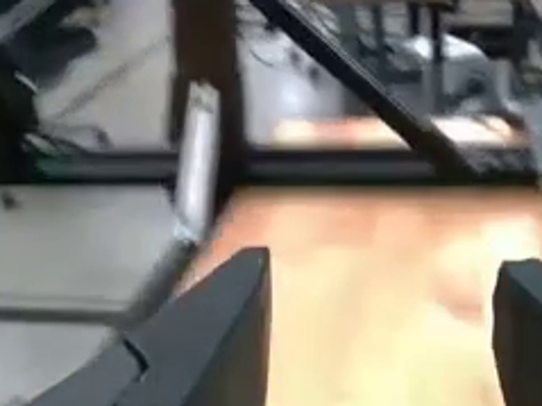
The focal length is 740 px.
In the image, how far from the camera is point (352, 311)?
536 millimetres

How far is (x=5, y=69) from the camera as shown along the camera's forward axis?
77.0 cm

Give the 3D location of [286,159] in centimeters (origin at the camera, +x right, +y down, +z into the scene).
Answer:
(1.8, -4.6, 76.4)

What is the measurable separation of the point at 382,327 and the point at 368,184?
0.23m

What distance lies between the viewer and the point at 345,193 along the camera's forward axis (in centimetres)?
71.4

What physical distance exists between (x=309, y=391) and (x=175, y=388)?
413mm

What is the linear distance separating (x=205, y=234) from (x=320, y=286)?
13.9cm

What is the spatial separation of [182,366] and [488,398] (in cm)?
40.7

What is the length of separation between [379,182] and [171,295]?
0.798ft

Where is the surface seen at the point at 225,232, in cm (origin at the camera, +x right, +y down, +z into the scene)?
(-3.9, 2.5, 67.0)

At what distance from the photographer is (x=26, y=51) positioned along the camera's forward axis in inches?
29.74

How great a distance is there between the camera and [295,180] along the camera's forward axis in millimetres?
739

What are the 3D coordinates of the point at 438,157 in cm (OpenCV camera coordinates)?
(16.0, -4.4, 69.0)

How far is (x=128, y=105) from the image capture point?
12.464ft

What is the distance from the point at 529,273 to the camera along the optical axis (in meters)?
0.09

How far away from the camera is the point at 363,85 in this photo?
0.68 metres

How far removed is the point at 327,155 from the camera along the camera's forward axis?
76.1cm
